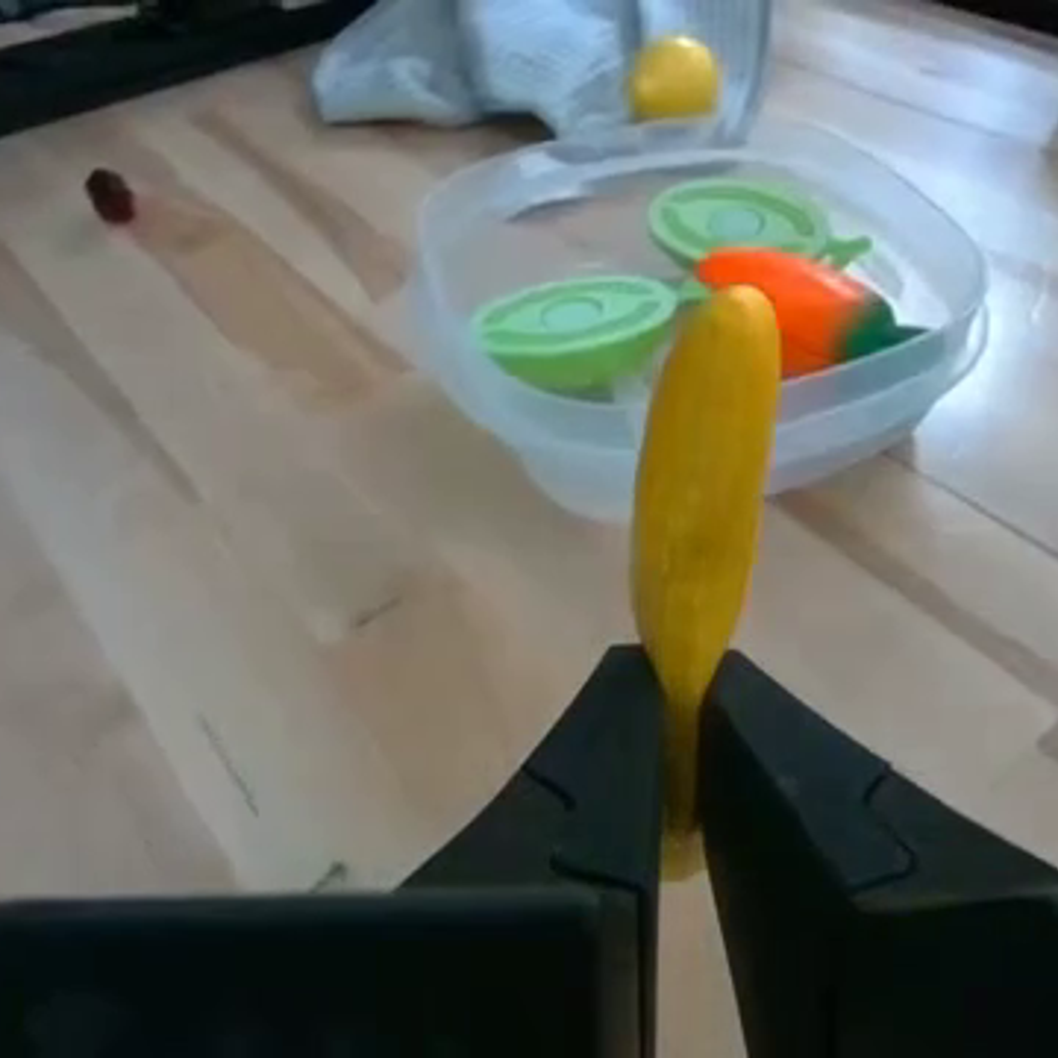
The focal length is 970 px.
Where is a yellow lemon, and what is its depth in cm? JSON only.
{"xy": [674, 74], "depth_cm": 45.6}
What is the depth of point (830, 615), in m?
0.268
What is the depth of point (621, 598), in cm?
27.5
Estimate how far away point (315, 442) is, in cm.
32.8
